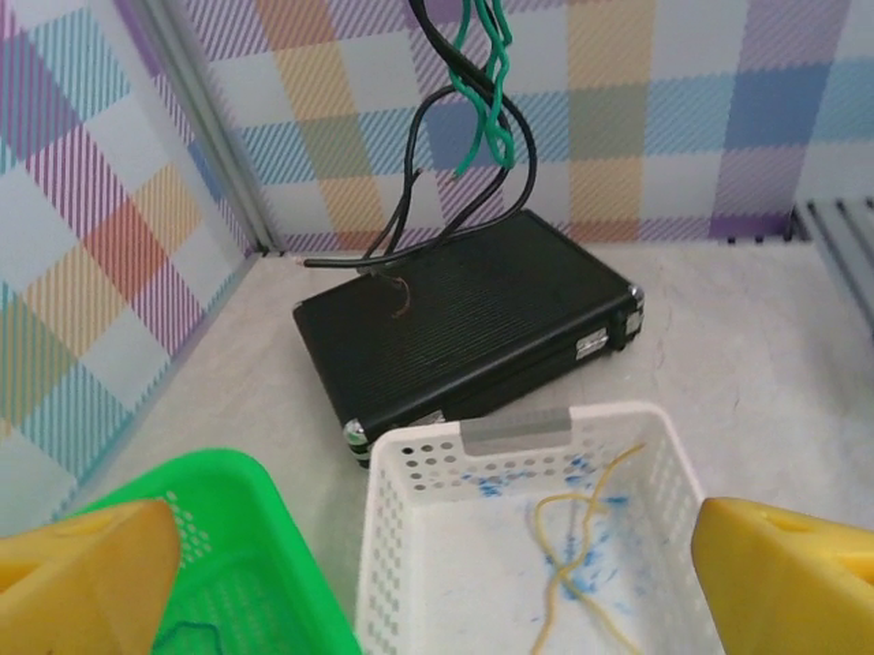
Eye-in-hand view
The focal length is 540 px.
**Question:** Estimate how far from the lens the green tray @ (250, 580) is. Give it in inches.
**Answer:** Roughly 16.5 in

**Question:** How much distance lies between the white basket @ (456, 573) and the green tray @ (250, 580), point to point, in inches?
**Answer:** Roughly 6.4 in

